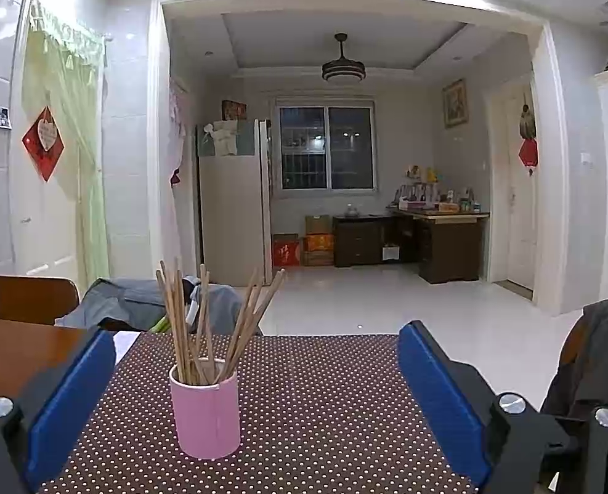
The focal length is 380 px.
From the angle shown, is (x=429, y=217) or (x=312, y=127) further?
(x=312, y=127)

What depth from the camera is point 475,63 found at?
353.7 centimetres

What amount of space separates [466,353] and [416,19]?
9.428 feet

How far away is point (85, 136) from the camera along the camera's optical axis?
77.14 inches

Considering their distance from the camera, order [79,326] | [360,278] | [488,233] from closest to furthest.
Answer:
[79,326]
[488,233]
[360,278]

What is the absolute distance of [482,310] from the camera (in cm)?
289.6

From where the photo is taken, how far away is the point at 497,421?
0.076 metres

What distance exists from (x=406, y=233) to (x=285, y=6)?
3.020m

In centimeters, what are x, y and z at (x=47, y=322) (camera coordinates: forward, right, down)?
(88.6, -71.4, 22.9)

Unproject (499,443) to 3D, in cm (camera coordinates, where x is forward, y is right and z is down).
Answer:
(7.2, 4.7, 4.6)

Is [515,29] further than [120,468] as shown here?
Yes

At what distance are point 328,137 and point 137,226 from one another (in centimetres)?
312.6

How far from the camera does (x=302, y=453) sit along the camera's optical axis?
0.432m

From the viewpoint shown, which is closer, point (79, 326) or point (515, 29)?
point (79, 326)

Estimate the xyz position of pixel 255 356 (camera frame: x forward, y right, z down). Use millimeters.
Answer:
(718, -89, 213)

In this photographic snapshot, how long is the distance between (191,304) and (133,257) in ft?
5.485

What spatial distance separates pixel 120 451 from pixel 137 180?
214.7 centimetres

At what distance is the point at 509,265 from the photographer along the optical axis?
3510 mm

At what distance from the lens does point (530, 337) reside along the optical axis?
7.483 ft

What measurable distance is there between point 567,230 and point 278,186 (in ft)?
11.329

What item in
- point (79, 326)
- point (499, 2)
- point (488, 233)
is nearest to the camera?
point (79, 326)

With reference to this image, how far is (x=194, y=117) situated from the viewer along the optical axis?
142.64 inches

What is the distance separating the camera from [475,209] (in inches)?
148.18
